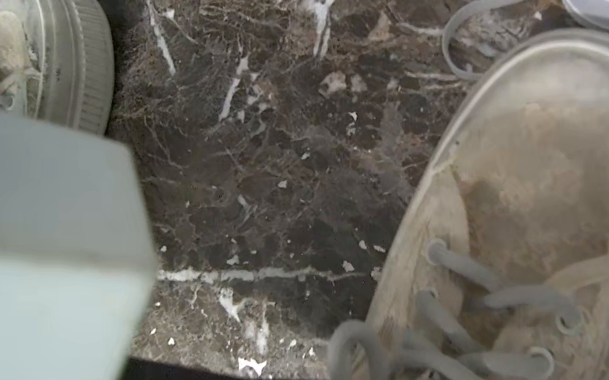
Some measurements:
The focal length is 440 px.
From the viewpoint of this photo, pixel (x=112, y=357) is 0.071 meters away.
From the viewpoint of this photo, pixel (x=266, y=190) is 0.258 meters away.
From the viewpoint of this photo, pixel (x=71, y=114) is 0.322 meters away.
